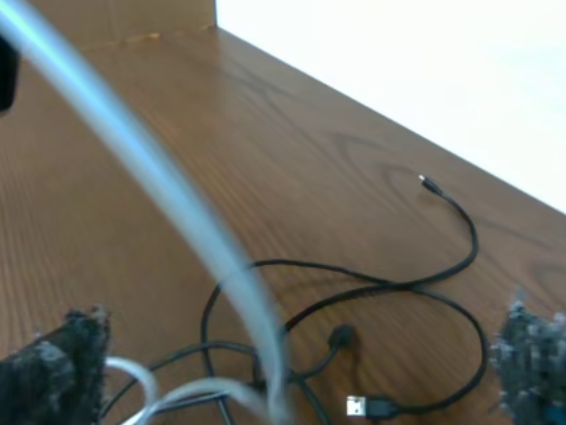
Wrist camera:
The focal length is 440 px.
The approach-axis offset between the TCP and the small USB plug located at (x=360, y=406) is 14.8 cm.
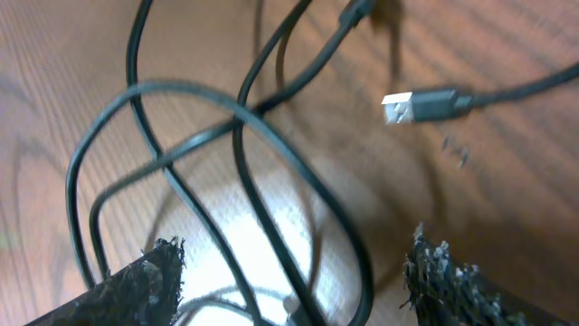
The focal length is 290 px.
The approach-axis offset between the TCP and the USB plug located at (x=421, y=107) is 5.9 cm.
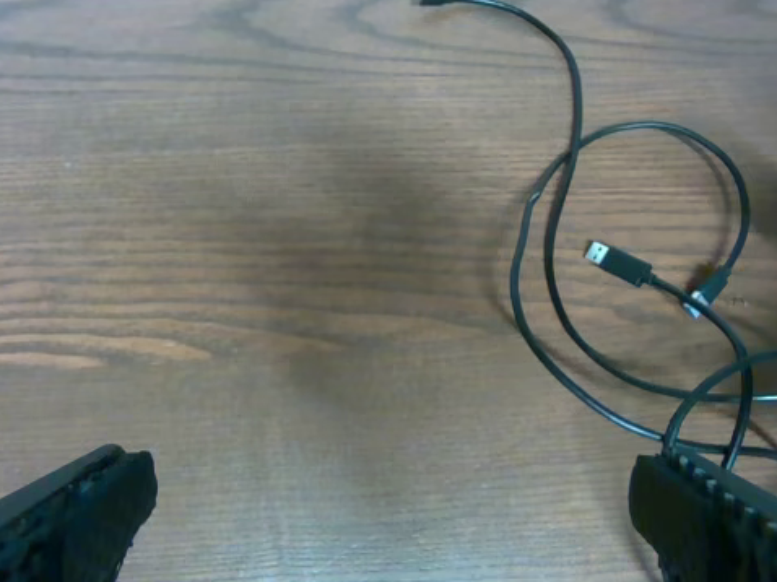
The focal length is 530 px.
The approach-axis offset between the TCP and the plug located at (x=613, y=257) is 23.8 cm.
